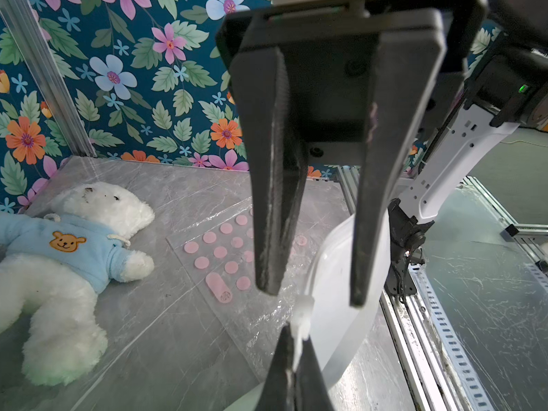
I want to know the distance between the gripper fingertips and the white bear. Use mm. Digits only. 408
